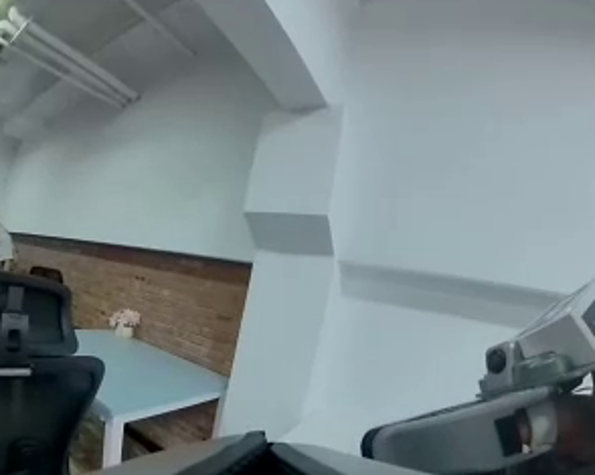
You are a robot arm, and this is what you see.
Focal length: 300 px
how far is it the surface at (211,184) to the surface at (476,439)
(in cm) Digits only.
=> 197
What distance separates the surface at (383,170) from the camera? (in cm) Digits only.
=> 148
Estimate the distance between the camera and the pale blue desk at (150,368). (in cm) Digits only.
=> 150
